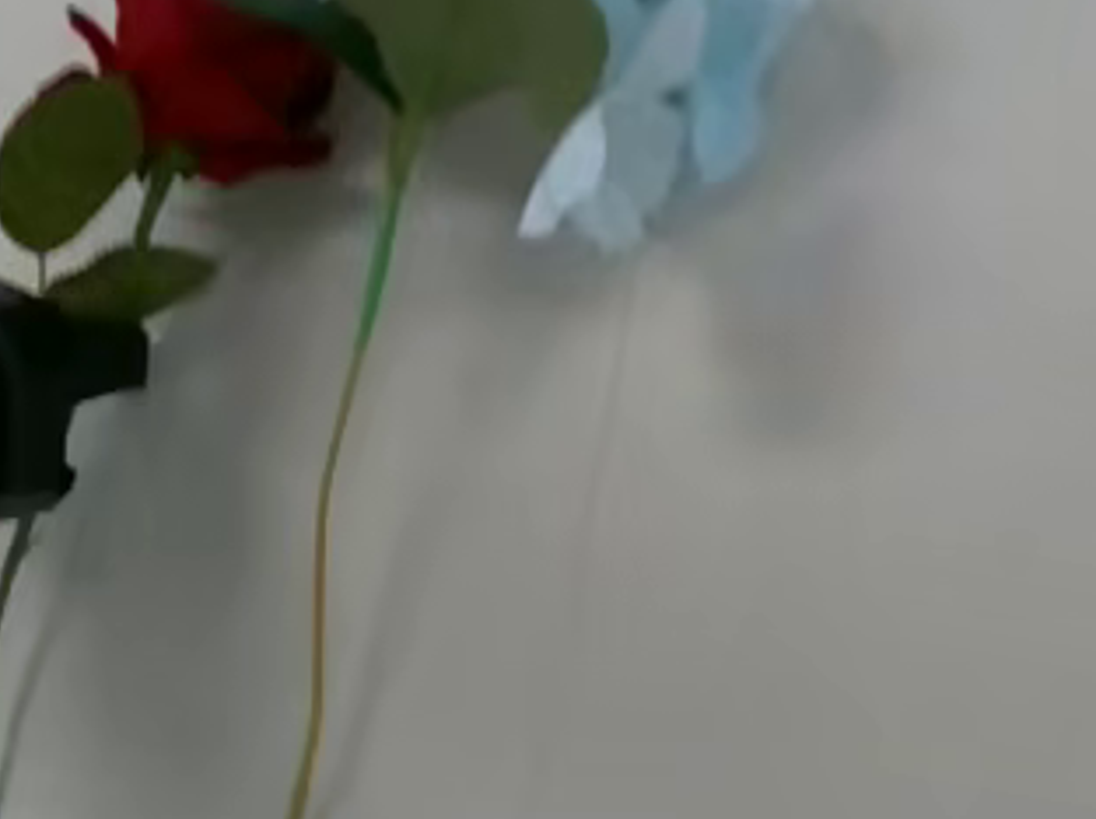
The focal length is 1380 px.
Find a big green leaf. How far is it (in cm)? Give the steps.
Location: (78, 148)
Edge pixels: (2, 227), (126, 84)
Size in pixels = sqrt((126 - 2)**2 + (227 - 84)**2) = 189 px
Actual size ~ 5.6 cm
Distance from the camera = focal length * actual size / size in pixels = 1380 * 5.6 / 189 = 40.9 cm
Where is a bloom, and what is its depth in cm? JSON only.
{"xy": [229, 92], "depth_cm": 38.7}
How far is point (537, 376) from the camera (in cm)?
36.0
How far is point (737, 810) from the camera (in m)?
0.303
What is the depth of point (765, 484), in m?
0.313
